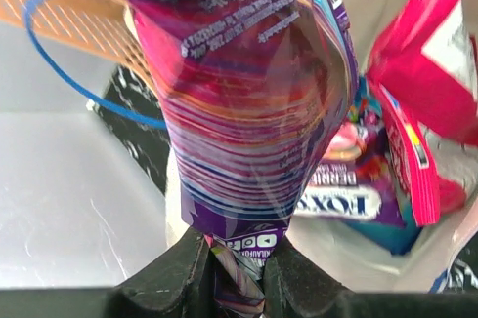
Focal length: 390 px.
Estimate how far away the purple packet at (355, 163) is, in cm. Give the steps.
Real span: about 10.1 cm
Edge pixels: (349, 220), (360, 124)
Apparent span = sqrt((360 - 349)^2 + (220 - 124)^2) = 97 px
Depth = focal length * real span / apparent span = 390 * 10.1 / 97 = 40.6 cm
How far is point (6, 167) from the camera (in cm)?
55.8
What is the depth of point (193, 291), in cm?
7.4
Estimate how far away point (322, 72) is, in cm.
9.1
